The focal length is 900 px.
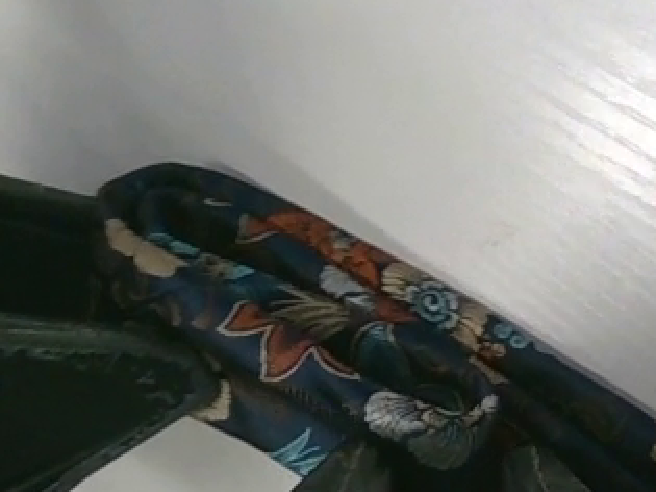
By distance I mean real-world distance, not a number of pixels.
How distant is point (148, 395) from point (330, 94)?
0.06 m

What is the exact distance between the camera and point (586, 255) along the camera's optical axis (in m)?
0.14

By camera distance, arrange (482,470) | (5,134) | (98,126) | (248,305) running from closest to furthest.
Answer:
(482,470), (248,305), (98,126), (5,134)

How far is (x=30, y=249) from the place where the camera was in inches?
7.69

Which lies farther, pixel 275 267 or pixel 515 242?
pixel 275 267

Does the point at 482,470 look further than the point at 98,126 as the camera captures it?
No

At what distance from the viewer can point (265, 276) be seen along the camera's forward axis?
16.5 cm

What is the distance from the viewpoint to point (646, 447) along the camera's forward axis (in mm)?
133

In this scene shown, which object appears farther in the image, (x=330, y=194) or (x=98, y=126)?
(x=98, y=126)

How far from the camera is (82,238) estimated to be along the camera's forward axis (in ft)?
0.65

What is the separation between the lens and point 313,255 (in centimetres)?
17.0

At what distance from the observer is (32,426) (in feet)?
0.51

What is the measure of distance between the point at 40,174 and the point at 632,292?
16.9 cm

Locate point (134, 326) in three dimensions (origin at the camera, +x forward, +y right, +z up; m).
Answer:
(0.168, -0.034, -0.015)

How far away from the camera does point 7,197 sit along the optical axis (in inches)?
7.61

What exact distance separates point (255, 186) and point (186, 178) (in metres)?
0.01

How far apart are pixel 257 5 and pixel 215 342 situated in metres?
0.07

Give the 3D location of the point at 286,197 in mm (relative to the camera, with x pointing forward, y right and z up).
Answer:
(186, -8, 9)

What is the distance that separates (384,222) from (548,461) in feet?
0.21

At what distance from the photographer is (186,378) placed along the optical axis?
0.16 meters

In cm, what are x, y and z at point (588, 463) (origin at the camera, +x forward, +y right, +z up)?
(13.5, 4.1, -3.4)

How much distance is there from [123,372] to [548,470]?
0.08 meters

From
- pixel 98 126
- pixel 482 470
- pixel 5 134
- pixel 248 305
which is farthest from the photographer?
pixel 5 134
